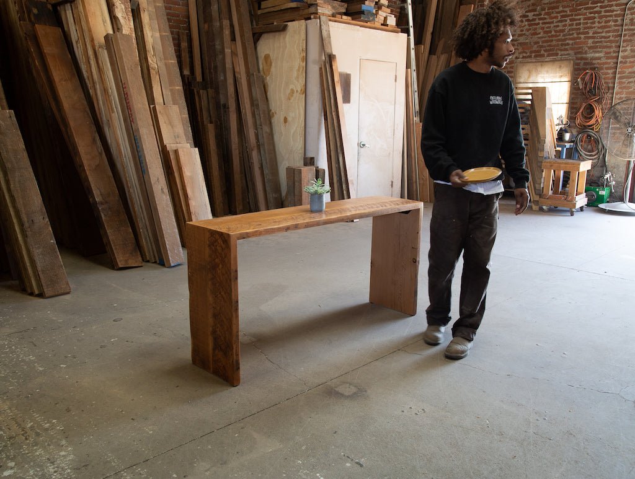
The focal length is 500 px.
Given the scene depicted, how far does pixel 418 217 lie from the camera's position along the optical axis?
318cm

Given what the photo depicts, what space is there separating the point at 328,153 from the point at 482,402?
4363mm

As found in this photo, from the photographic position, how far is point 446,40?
26.5 ft

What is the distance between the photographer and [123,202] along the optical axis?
4.69m

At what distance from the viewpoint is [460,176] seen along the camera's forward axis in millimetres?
2504

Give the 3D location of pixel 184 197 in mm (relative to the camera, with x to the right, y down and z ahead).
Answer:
(-1226, -383, 4637)

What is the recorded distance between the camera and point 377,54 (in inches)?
265

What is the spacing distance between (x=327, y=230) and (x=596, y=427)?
4.00 meters

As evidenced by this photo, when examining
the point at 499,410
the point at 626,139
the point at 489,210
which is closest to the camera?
the point at 499,410

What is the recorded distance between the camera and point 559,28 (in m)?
8.40

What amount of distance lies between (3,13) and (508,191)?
7.79m

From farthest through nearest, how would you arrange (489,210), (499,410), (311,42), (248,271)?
1. (311,42)
2. (248,271)
3. (489,210)
4. (499,410)

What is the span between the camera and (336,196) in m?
6.25

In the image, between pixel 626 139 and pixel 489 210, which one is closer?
pixel 489 210

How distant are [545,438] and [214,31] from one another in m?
6.08

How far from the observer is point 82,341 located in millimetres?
2916

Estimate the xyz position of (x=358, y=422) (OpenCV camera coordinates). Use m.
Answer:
(0.18, 0.79, 2.17)

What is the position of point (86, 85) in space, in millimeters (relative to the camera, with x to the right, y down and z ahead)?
(-2068, -1383, 4504)

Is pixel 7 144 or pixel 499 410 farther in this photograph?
pixel 7 144

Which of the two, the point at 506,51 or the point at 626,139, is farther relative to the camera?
the point at 626,139

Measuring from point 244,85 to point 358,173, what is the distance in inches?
74.5

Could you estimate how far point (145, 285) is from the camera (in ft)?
12.8

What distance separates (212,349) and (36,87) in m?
3.51
